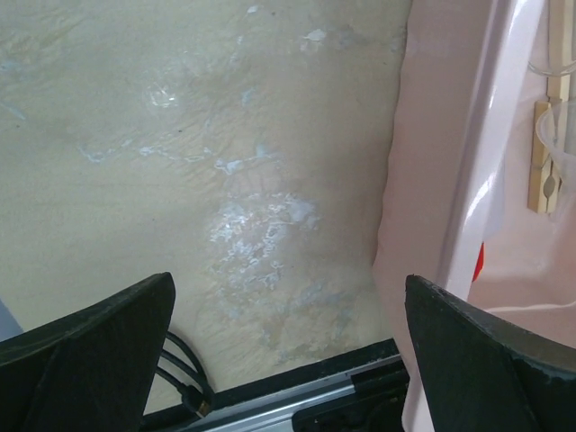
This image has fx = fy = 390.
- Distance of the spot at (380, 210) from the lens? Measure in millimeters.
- Its depth is about 301 mm.
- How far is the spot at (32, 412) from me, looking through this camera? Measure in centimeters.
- Roughly 7.3 cm from the viewpoint.
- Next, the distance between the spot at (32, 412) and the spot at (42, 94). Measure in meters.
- Estimated: 0.227 m.
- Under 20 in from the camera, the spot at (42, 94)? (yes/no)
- yes
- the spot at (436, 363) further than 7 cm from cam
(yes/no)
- yes
